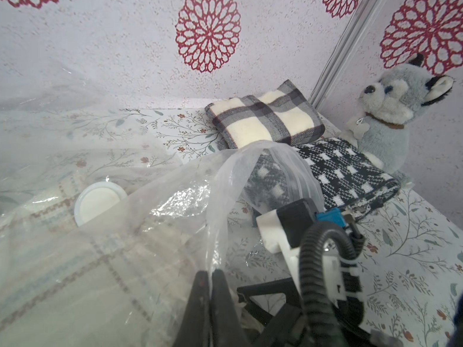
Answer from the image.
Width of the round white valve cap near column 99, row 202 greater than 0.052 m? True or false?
False.
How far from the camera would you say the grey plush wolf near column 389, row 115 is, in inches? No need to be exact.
16
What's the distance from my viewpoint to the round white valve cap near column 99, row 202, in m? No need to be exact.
0.26
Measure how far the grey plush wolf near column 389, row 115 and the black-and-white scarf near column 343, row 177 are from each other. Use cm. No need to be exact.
17
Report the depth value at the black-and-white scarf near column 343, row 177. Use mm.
359
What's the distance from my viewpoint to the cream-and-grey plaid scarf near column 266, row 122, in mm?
438
